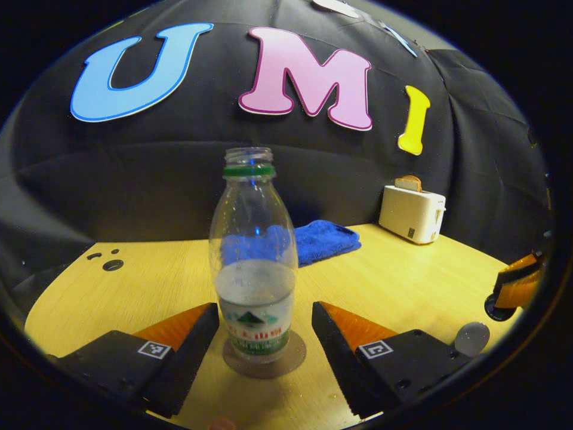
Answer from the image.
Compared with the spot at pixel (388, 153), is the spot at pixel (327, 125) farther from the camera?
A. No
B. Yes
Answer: A
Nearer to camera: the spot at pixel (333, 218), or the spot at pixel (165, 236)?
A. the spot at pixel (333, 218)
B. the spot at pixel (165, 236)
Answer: B
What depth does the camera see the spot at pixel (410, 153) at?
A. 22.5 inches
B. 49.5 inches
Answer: A
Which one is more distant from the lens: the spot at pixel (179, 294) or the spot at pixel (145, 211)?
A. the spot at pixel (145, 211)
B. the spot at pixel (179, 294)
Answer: A
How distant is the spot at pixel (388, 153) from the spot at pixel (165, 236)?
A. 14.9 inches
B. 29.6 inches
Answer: B
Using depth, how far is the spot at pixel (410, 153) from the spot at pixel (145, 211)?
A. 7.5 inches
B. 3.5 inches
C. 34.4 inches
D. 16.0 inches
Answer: C
